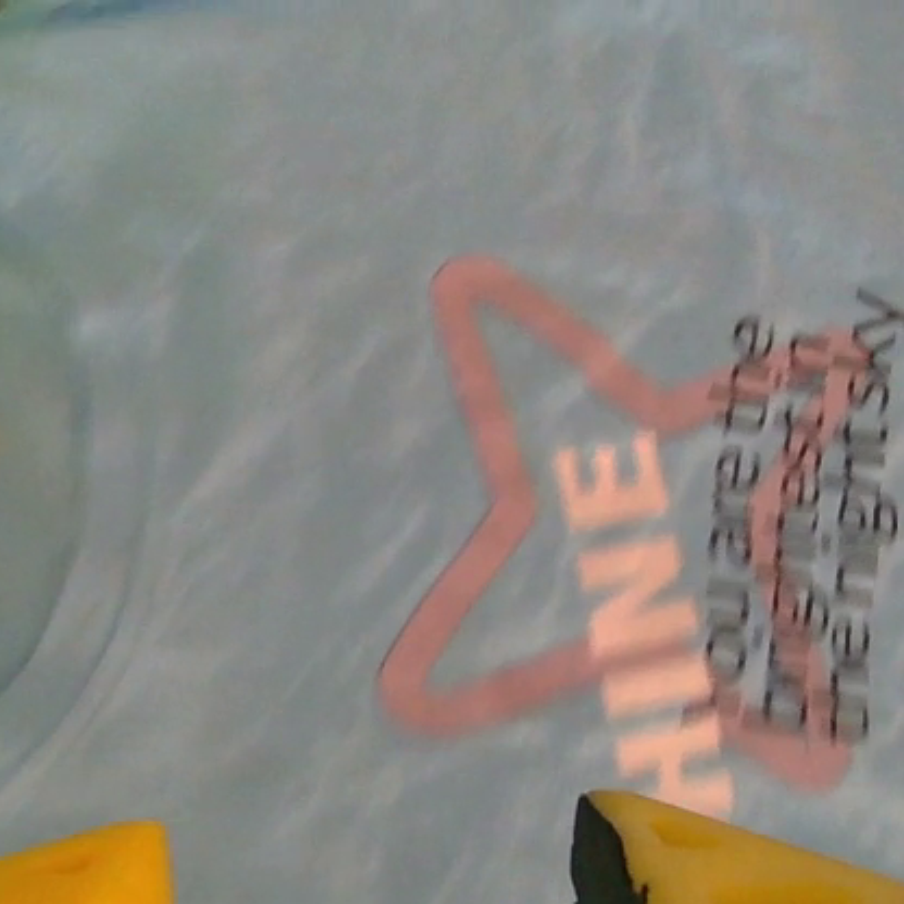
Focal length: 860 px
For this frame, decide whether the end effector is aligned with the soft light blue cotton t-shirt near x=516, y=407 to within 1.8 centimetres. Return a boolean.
False
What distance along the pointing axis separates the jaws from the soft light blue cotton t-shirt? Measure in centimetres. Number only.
16.7
